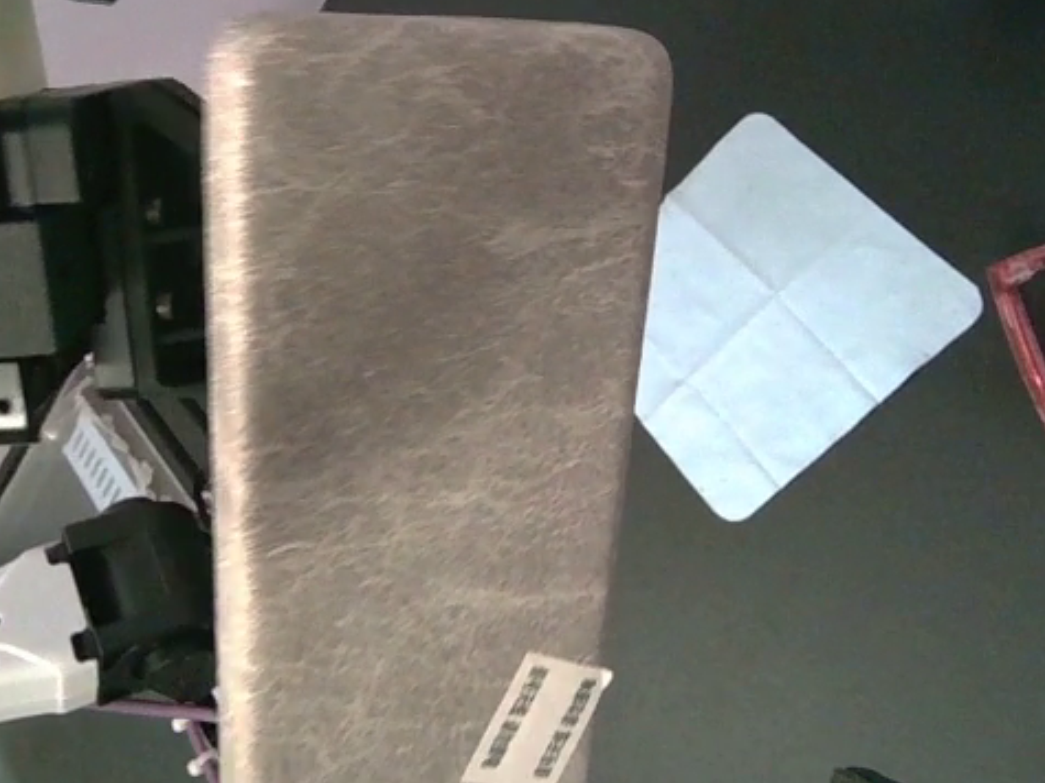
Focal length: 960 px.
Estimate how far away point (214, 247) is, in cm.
12.9
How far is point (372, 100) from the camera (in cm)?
12.7
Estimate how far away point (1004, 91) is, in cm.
37.8
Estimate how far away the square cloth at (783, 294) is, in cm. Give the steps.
True size: about 13.8 cm
Opposite edges: (648, 430), (873, 205)
Apparent size = sqrt((873 - 648)^2 + (430 - 205)^2) = 318 px
Distance = focal length * true size / apparent size = 960 * 13.8 / 318 = 41.7 cm
